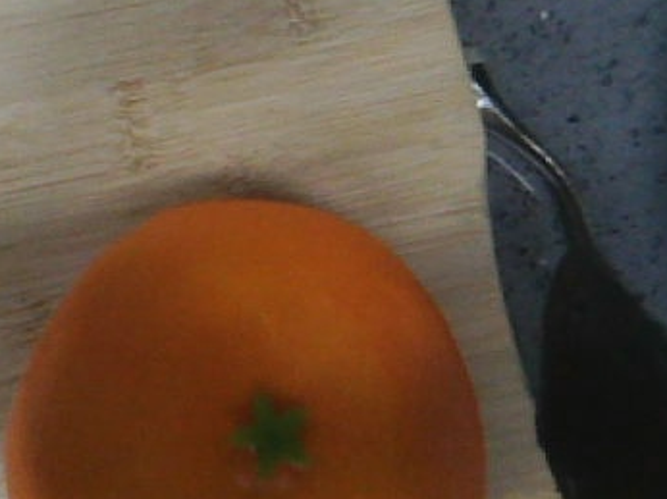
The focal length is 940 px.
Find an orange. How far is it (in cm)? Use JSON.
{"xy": [247, 444], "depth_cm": 13.2}
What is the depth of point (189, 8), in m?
0.200
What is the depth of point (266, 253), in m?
0.146
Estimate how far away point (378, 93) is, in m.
0.198
